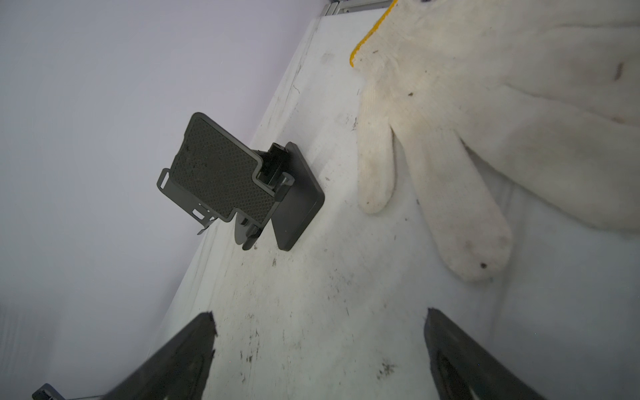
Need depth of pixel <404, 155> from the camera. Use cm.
15.0

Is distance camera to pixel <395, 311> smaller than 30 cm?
yes

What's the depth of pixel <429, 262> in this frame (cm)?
11.8

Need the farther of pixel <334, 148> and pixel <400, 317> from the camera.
pixel <334, 148>

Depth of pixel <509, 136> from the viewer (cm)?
10.2

